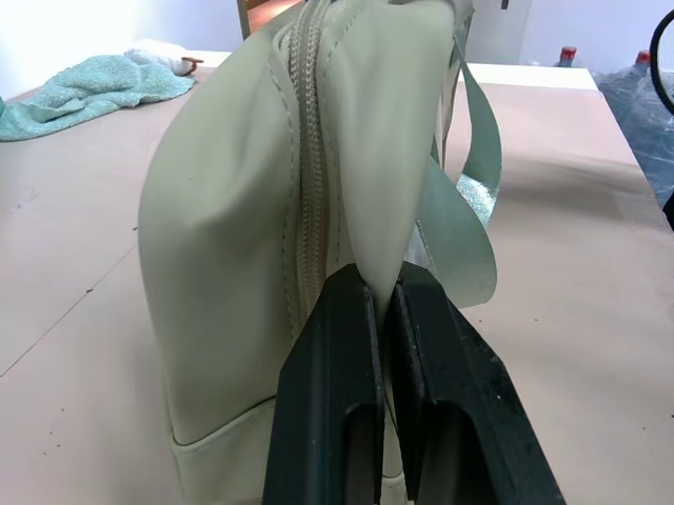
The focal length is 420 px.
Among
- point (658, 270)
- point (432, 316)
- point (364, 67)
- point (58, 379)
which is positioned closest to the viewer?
point (432, 316)

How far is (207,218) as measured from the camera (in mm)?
89

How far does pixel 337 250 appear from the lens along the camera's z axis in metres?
0.099

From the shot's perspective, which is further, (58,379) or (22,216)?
(22,216)

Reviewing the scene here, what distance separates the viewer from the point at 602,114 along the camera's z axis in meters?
0.490

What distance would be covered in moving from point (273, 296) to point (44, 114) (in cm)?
50.3

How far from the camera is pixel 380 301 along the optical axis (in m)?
0.078

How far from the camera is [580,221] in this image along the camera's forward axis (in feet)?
1.043

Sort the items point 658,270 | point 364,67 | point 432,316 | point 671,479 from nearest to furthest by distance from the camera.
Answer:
point 432,316, point 364,67, point 671,479, point 658,270

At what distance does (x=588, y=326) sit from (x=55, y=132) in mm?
552

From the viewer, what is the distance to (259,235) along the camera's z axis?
3.74 inches

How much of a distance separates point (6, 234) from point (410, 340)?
0.377 m

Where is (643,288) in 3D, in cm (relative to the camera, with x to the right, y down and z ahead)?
(19.6, 2.3, 26.1)

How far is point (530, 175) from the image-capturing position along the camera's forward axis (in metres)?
0.370

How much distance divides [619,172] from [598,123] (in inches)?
4.75

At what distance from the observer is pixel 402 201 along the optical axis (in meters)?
0.080

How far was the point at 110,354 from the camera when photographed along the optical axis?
0.230 m

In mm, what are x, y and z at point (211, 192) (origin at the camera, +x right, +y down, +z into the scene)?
(-28, -14, 91)

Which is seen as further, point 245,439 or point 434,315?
point 245,439

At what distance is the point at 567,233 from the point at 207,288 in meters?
0.293

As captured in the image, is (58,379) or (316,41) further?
(58,379)

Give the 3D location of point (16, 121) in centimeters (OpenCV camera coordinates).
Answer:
(-35.5, -14.6, 45.1)

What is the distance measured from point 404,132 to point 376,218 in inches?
0.80
